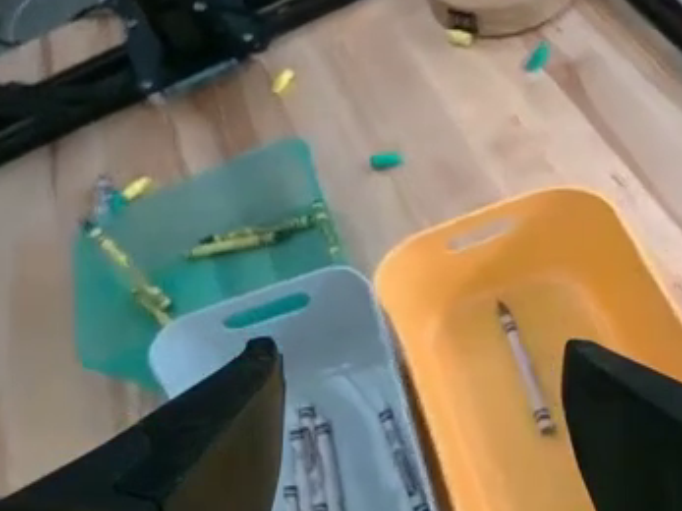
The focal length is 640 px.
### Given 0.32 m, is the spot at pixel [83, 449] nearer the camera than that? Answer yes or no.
No

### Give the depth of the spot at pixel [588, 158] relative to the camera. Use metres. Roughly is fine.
0.46

